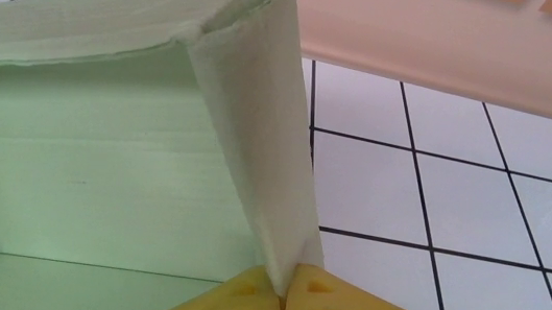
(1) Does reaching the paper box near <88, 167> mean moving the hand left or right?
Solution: left
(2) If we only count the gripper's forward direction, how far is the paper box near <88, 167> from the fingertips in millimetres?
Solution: ~59 mm
